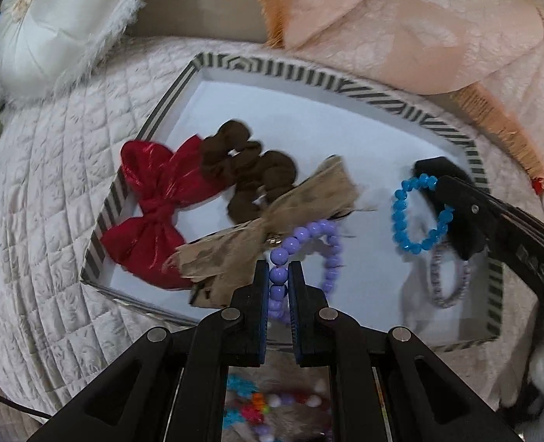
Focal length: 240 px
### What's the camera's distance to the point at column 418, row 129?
Depth: 215 millimetres.

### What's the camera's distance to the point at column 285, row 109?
Depth: 211 millimetres.

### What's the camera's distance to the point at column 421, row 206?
Depth: 192 millimetres.

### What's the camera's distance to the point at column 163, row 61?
Depth: 239 millimetres.

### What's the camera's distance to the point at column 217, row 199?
Depth: 171 millimetres.

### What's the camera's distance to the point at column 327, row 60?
Depth: 256 millimetres.

